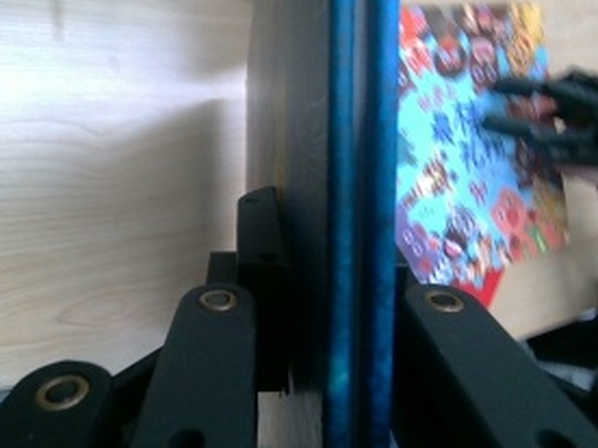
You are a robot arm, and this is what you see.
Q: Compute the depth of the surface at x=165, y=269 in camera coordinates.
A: 33 centimetres.
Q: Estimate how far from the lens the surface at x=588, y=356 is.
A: 62 centimetres.
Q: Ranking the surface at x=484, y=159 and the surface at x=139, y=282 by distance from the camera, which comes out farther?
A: The surface at x=484, y=159.
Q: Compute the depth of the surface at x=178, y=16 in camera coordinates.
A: 34 centimetres.
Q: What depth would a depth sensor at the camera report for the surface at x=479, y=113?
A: 47 centimetres.
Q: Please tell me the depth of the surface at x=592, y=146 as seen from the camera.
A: 44 centimetres.
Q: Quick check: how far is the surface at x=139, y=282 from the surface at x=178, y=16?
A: 20 centimetres.
